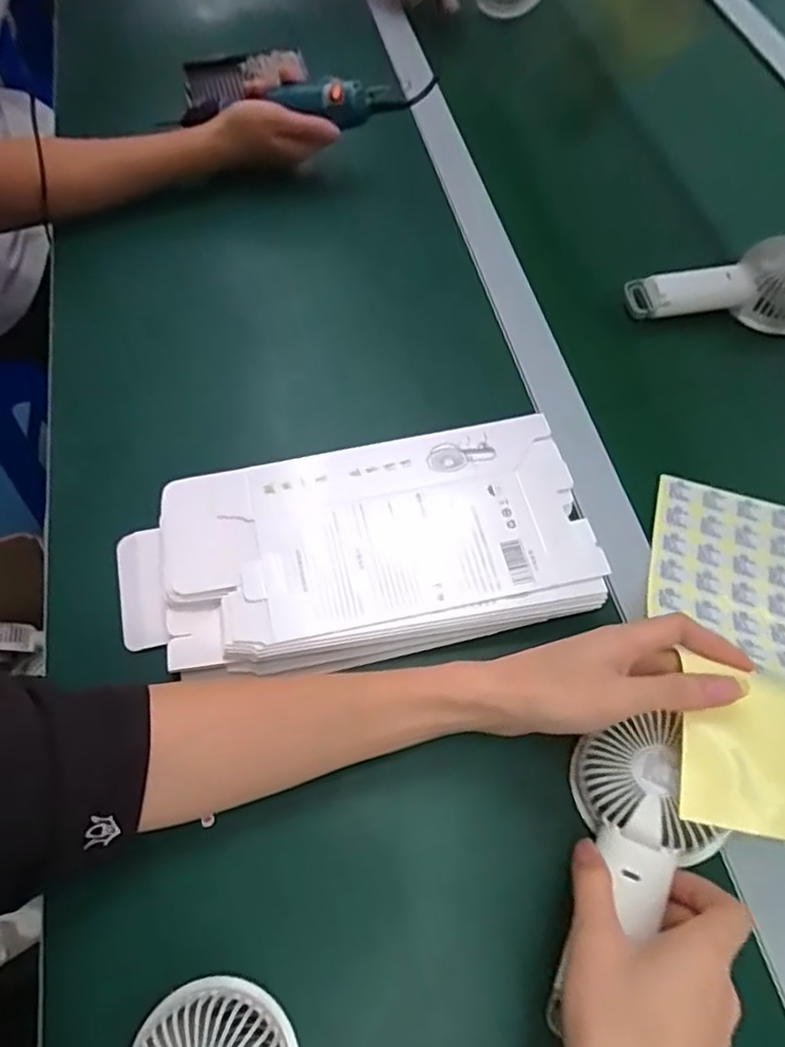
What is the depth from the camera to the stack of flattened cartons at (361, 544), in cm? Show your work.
Opposite edges: (121, 610), (590, 523)
True span across the view ≈ 34.1 cm
Apparent span = sqrt((590 - 121)^2 + (610 - 523)^2) = 477 px
Focal length ≈ 630 px
Depth = focal length * true span / apparent span = 630 * 34.1 / 477 = 45.0 cm
